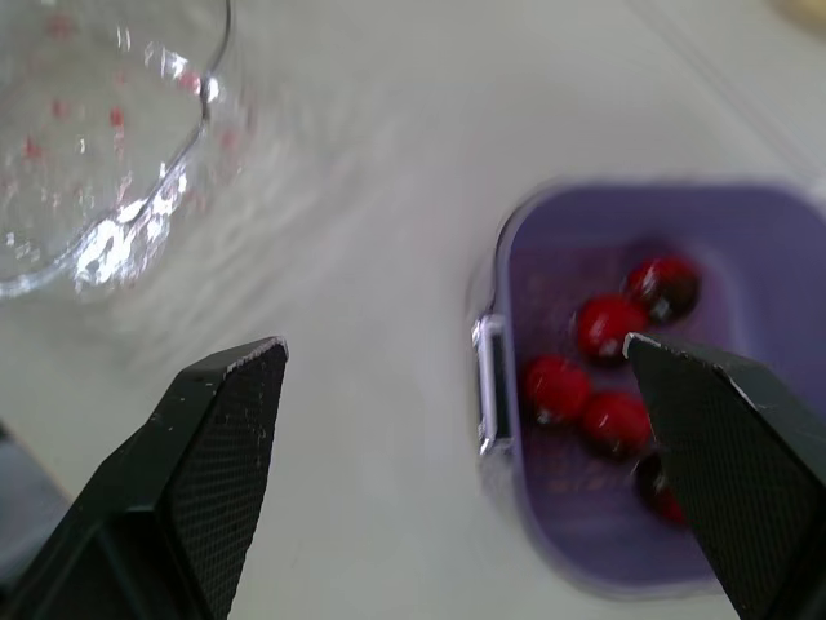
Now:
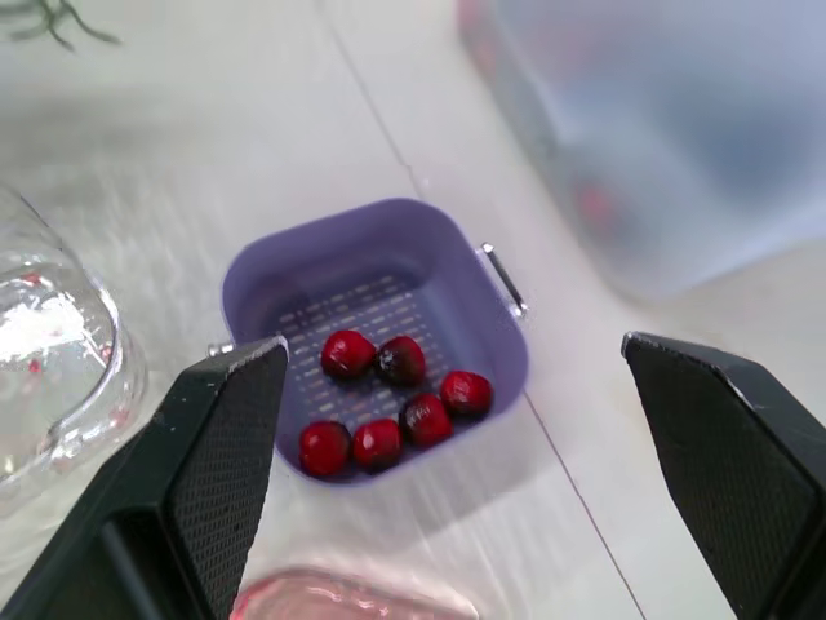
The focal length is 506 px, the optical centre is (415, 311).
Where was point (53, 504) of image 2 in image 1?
[202, 243]
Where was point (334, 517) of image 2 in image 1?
[483, 184]
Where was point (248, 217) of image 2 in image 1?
out of view
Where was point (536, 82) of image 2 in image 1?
out of view
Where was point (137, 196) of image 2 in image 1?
out of view
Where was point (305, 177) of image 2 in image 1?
out of view
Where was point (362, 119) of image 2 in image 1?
out of view
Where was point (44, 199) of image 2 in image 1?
out of view
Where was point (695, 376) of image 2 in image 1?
on the gripper
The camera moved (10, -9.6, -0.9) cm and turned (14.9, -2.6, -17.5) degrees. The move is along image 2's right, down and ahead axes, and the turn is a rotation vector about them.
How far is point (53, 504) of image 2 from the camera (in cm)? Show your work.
Match in image 1: (202, 243)
Lens distortion: small
Corrected for the turn = (202, 243) rotated by (-14.9, 2.6, 17.5) degrees = (241, 318)
Disparity in x = 241 - 53 = 188 px
Pixels from centre = 241 - 415 = -174 px
Depth = (focal length × move right - pixels from centre × move ahead) / disparity = (506 × 10 - (-174) × (-0.9)) / 188 = (5060 - 156.6) / 188 = 4903.4 / 188 = 26.1 cm
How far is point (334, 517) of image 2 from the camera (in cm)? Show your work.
Match in image 1: (483, 184)
Lens distortion: small
Corrected for the turn = (483, 184) rotated by (-14.9, 2.6, 17.5) degrees = (519, 345)
Disparity in x = 519 - 334 = 185 px
Pixels from centre = 519 - 415 = 104 px
Depth = (focal length × move right - pixels from centre × move ahead) / disparity = (506 × 10 - 104 × (-0.9)) / 185 = (5060 - (-93.6)) / 185 = 5153.6 / 185 = 27.9 cm
